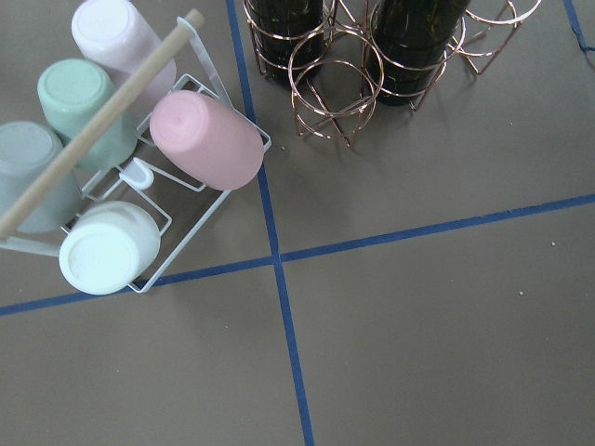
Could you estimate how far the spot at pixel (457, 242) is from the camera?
about 473mm
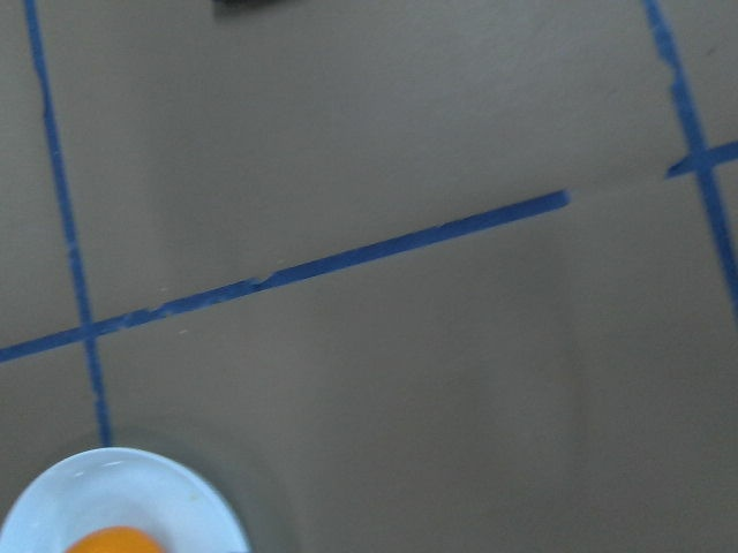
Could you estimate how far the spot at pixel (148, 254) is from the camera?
about 364mm
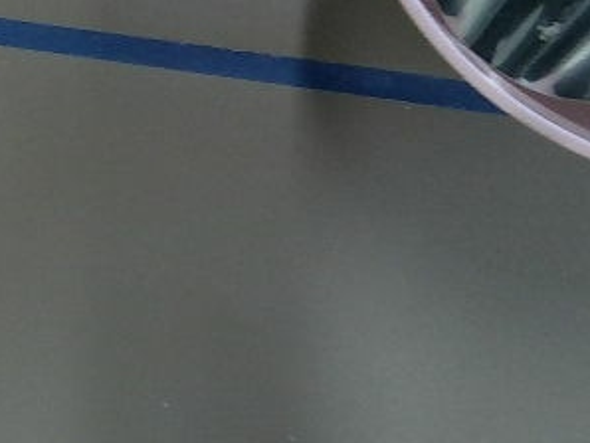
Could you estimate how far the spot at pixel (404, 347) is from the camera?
about 332mm
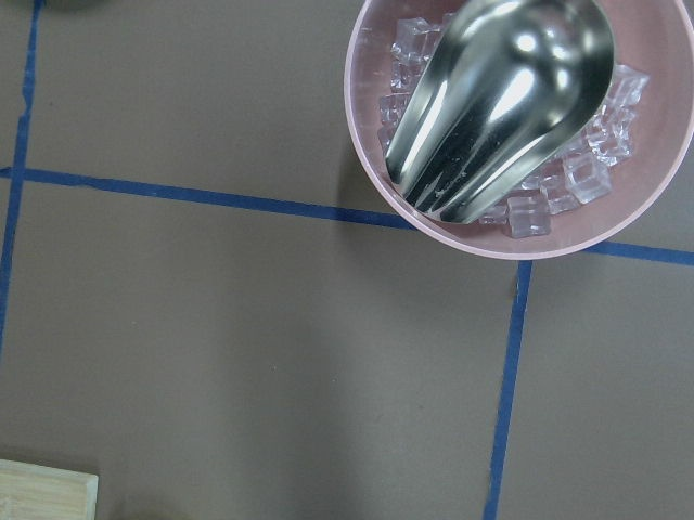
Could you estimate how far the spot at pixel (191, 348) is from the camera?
about 396mm
